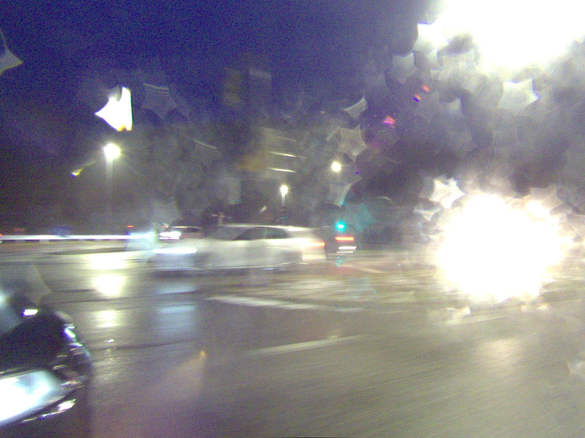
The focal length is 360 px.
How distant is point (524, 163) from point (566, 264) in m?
4.98

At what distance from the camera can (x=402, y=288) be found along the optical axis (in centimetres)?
744

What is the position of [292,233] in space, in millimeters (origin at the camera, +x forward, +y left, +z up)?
(11086, 2, -441)

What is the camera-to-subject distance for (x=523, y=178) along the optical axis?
10107 millimetres

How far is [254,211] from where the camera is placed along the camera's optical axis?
808 cm

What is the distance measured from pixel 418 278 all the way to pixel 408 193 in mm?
14252

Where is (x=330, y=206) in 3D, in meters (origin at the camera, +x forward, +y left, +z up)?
(41.64, -4.42, 1.38)

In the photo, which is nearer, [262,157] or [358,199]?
[262,157]

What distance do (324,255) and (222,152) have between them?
4913mm

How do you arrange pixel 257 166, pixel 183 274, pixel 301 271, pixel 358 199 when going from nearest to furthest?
pixel 257 166 → pixel 301 271 → pixel 183 274 → pixel 358 199

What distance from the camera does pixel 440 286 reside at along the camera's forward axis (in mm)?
7891

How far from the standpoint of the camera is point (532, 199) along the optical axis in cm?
991

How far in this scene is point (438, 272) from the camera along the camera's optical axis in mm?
9974

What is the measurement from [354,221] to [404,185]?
19100 millimetres

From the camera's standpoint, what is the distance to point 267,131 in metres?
7.85

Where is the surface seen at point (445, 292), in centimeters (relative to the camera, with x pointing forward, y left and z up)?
(717, -312, -144)

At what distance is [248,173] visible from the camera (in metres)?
8.24

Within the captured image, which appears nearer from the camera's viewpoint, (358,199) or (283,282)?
(283,282)

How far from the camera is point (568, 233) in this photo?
6892cm

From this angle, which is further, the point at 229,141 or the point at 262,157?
the point at 229,141

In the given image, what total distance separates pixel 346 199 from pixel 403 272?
32.0m

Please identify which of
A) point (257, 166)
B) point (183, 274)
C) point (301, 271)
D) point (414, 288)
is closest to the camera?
point (414, 288)

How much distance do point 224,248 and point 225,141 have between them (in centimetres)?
305
